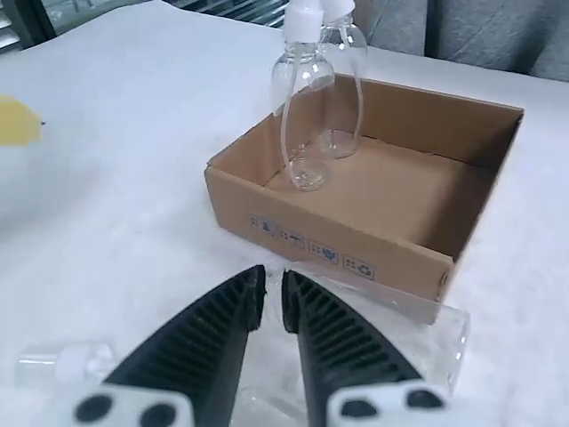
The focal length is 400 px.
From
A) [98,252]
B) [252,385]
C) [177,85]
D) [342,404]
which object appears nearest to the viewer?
[342,404]

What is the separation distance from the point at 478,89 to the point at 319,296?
0.356 meters

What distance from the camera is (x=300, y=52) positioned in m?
0.239

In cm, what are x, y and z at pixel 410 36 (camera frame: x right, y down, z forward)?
(13.4, -20.3, 46.2)

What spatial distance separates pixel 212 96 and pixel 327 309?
34.8 cm

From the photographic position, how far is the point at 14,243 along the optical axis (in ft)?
0.899

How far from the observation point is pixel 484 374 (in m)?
0.191

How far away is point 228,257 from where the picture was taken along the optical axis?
251 millimetres

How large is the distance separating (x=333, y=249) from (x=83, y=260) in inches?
6.48

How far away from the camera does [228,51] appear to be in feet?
1.621

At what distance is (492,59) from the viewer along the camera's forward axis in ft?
1.425

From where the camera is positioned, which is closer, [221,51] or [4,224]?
[4,224]

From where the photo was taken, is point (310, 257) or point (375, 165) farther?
point (375, 165)

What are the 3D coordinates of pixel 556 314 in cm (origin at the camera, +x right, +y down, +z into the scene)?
(13.7, 5.2, 20.9)

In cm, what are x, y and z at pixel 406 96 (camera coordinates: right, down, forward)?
(8.3, -8.6, 29.6)

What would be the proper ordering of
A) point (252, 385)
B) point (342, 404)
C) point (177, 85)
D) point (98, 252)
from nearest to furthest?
point (342, 404)
point (252, 385)
point (98, 252)
point (177, 85)

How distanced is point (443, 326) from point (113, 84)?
422mm

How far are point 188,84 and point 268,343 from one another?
328 mm

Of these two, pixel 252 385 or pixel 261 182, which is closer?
pixel 252 385

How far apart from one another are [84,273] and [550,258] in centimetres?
28.0

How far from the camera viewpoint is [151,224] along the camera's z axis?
0.913ft

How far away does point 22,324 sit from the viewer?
22.9 cm

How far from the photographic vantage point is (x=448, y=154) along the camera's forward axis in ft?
1.000
